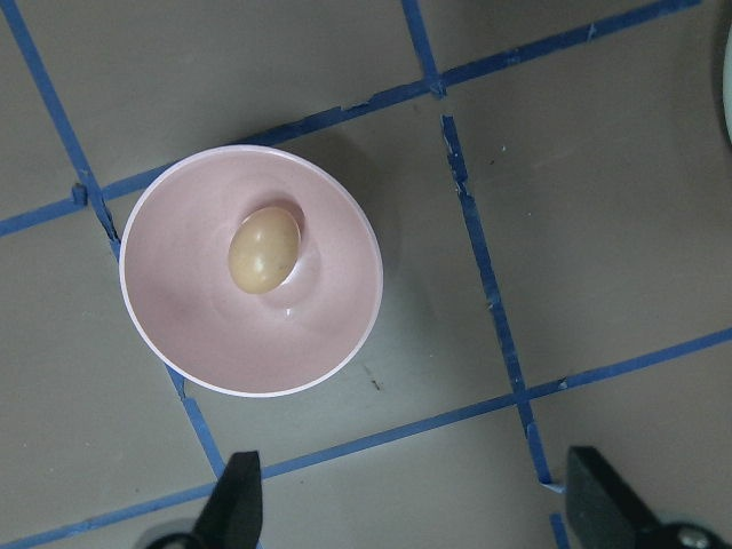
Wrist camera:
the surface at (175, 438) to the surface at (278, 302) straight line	14.0 centimeters
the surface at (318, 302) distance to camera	36.1 centimeters
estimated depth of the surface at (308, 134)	34.7 centimeters
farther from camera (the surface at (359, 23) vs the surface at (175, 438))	the surface at (175, 438)
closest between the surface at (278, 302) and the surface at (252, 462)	the surface at (252, 462)
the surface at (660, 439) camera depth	41.1 centimeters
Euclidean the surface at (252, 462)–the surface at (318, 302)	22.2 centimeters
